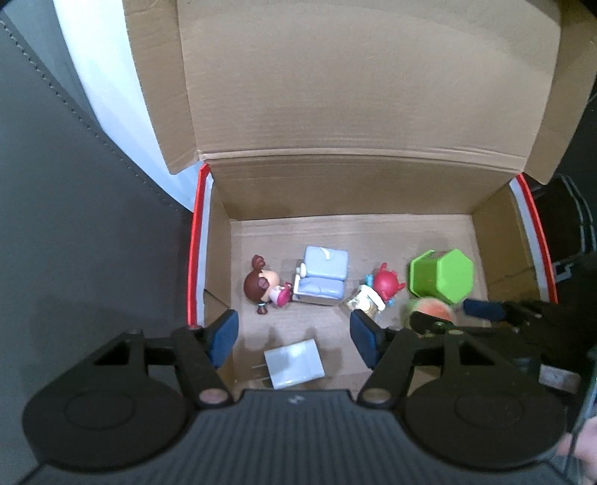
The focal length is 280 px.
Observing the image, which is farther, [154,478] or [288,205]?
[288,205]

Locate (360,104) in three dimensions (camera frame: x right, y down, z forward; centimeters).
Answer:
(4.7, -9.9, 16.5)

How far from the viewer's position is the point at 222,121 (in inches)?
6.84

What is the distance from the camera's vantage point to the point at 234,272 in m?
0.27

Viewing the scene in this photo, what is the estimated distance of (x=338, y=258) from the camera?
230mm

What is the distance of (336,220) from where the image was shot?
29.6 centimetres

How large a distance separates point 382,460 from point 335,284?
0.19 meters

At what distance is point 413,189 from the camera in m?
0.24

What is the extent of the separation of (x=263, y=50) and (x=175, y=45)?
5.2 centimetres

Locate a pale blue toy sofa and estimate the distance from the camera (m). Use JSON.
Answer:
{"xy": [322, 276], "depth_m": 0.227}

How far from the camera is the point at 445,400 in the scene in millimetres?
54

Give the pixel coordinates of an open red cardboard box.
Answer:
(193, 246)

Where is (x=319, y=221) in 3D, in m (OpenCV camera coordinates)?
(0.031, -0.033, 0.296)

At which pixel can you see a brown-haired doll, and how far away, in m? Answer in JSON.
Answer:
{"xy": [263, 285], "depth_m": 0.233}

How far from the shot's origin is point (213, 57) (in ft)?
0.44

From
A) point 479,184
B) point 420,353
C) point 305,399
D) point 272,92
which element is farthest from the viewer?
point 479,184

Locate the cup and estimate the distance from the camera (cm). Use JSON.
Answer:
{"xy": [441, 276], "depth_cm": 22.3}

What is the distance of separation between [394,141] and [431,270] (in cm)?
12.0

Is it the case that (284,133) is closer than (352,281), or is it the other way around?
(284,133)

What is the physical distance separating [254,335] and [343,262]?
10.7 cm

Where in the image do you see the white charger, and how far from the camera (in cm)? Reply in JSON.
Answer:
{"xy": [294, 364], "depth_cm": 22.7}

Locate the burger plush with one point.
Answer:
(428, 311)

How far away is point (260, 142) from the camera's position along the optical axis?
0.626ft
